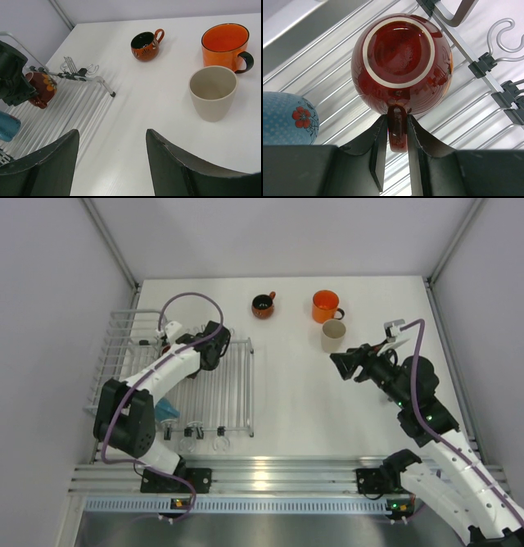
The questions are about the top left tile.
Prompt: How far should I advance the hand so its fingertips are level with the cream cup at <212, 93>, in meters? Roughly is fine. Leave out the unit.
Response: 0.18

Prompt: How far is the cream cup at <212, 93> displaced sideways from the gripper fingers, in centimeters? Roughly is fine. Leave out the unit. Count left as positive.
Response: -21

